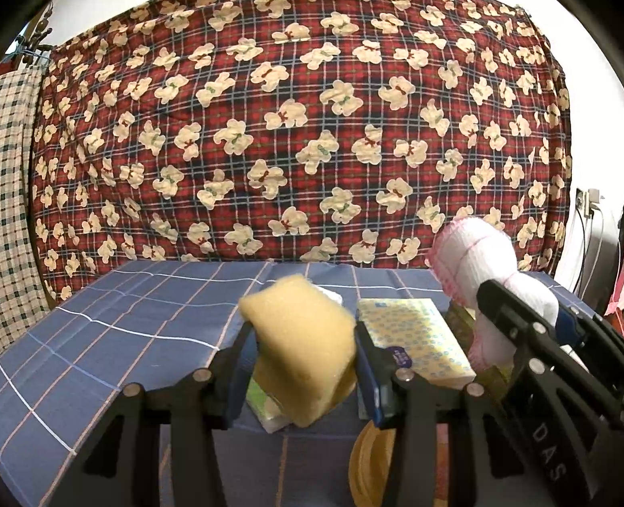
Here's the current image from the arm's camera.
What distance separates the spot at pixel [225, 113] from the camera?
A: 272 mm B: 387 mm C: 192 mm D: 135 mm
B
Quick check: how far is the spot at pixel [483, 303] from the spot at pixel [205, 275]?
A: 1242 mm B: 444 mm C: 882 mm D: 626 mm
B
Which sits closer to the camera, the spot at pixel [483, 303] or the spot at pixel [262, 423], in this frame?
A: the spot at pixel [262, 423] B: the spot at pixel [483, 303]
B
